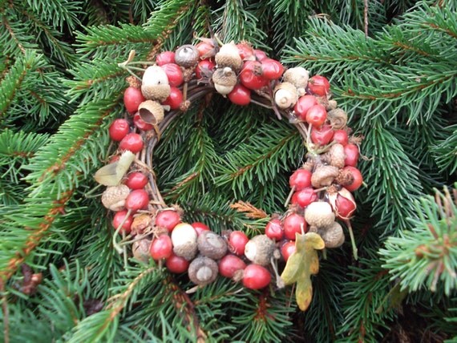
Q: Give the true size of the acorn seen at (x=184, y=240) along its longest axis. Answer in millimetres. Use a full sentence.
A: The real-world length of the acorn seen at (x=184, y=240) comes to approximately 19 mm.
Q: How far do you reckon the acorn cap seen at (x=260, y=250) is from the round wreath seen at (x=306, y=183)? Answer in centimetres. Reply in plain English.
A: Straight-line distance, the acorn cap seen at (x=260, y=250) to the round wreath seen at (x=306, y=183): 4.6 cm.
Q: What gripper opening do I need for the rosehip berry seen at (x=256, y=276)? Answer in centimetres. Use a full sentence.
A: For the rosehip berry seen at (x=256, y=276), the width is 1.4 cm.
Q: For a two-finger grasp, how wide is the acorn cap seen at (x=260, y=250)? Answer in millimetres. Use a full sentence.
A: Side to side, the width of the acorn cap seen at (x=260, y=250) is about 15 mm.
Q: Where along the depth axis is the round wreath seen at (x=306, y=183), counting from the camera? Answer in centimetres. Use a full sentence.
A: The depth of the round wreath seen at (x=306, y=183) is 37.3 cm.
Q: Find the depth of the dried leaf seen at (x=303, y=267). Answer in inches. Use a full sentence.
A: The depth of the dried leaf seen at (x=303, y=267) is 13.7 in.
